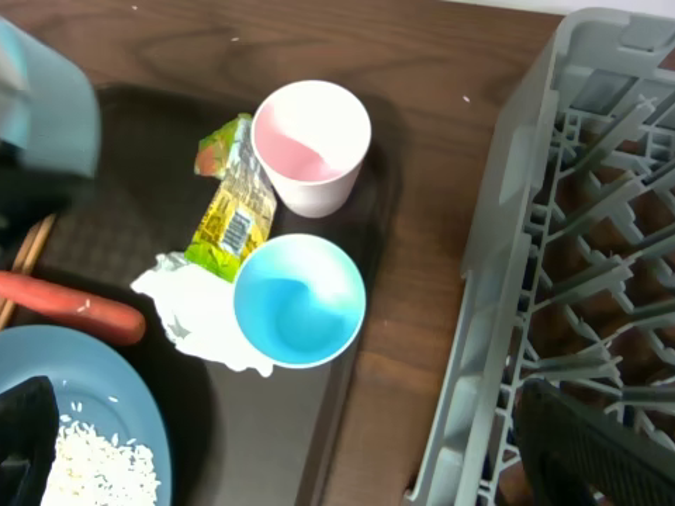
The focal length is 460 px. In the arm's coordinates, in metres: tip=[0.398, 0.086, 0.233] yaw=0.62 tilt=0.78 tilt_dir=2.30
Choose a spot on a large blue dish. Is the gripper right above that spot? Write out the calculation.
Large blue dish: pixel (38, 350)
Going straight down, the gripper lands at: (328, 417)
Gap right in the image ≈ -0.199 m
Gap up in the image ≈ 0.041 m
Image right, in the arm's axes = (cos(yaw), sin(yaw)) = (cos(0.62), sin(0.62)) = (0.814, 0.581)
Image up, in the arm's axes = (-sin(yaw), cos(yaw)) = (-0.581, 0.814)
Move = gap right × image right + gap up × image up = -0.199 × (0.814, 0.581) + 0.041 × (-0.581, 0.814) = (-0.186, -0.082) m
Goal = tip + move = (0.398, 0.086) + (-0.186, -0.082) = (0.212, 0.004) m
Distance to move = √((-0.186)² + (-0.082)²) = 0.203 m
Lined up (within 0.02 m)? 0.203 ≥ 0.02, so no
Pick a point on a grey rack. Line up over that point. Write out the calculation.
Grey rack: pixel (613, 194)
Going straight down, the gripper lands at: (328, 417)
Gap right in the image ≈ 0.172 m
Gap up in the image ≈ 0.124 m
Image right, in the arm's axes = (cos(yaw), sin(yaw)) = (cos(0.62), sin(0.62)) = (0.814, 0.581)
Image up, in the arm's axes = (-sin(yaw), cos(yaw)) = (-0.581, 0.814)
Move = gap right × image right + gap up × image up = 0.172 × (0.814, 0.581) + 0.124 × (-0.581, 0.814) = (0.068, 0.201) m
Goal = tip + move = (0.398, 0.086) + (0.068, 0.201) = (0.466, 0.287) m
Distance to move = √(0.068² + 0.201²) = 0.212 m
Lined up before the move (within 0.02 m)? 0.212 ≥ 0.02, so no
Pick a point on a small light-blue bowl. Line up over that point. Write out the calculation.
Small light-blue bowl: pixel (298, 283)
Going straight down, the gripper lands at: (328, 417)
Gap right in the image ≈ -0.018 m
Gap up in the image ≈ 0.087 m
Image right, in the arm's axes = (cos(yaw), sin(yaw)) = (cos(0.62), sin(0.62)) = (0.814, 0.581)
Image up, in the arm's axes = (-sin(yaw), cos(yaw)) = (-0.581, 0.814)
Move = gap right × image right + gap up × image up = -0.018 × (0.814, 0.581) + 0.087 × (-0.581, 0.814) = (-0.065, 0.060) m
Goal = tip + move = (0.398, 0.086) + (-0.065, 0.060) = (0.333, 0.146) m
Distance to move = √((-0.065)² + 0.060²) = 0.088 m
Lined up before the move (within 0.02 m)? 0.088 ≥ 0.02, so no
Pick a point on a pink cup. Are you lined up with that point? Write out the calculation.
Pink cup: pixel (311, 135)
Going straight down, the gripper lands at: (328, 417)
Gap right in the image ≈ -0.007 m
Gap up in the image ≈ 0.189 m
Image right, in the arm's axes = (cos(yaw), sin(yaw)) = (cos(0.62), sin(0.62)) = (0.814, 0.581)
Image up, in the arm's axes = (-sin(yaw), cos(yaw)) = (-0.581, 0.814)
Move = gap right × image right + gap up × image up = -0.007 × (0.814, 0.581) + 0.189 × (-0.581, 0.814) = (-0.116, 0.150) m
Goal = tip + move = (0.398, 0.086) + (-0.116, 0.150) = (0.282, 0.236) m
Distance to move = √((-0.116)² + 0.150²) = 0.190 m
Lined up (within 0.02 m)? 0.190 ≥ 0.02, so no
